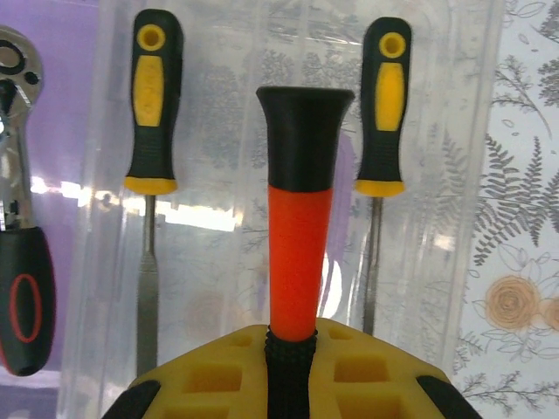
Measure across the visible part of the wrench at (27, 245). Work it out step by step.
Actual size ≈ 14.4 cm
Edges: (27, 40), (27, 374)
Apparent size = 374 - 40 = 334 px
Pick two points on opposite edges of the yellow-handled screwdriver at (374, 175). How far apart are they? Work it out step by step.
Actual size ≈ 1.4 cm
Edges: (358, 175), (400, 177)
Apparent size = √((400 - 358)² + (177 - 175)²) = 42 px
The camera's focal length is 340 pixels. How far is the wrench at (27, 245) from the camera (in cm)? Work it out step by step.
Depth = focal length · actual size / apparent size = 340 · 14.4 / 334 = 14.7 cm
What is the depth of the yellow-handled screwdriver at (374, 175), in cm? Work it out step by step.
Depth = focal length · actual size / apparent size = 340 · 1.4 / 42 = 11.3 cm
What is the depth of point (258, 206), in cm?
23.5
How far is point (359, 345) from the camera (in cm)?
7.5
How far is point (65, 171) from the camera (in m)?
0.227
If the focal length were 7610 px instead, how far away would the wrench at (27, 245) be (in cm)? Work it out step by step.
Depth = focal length · actual size / apparent size = 7610 · 14.4 / 334 = 328.1 cm
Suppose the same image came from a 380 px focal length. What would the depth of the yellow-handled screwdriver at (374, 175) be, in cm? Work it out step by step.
Depth = focal length · actual size / apparent size = 380 · 1.4 / 42 = 12.7 cm
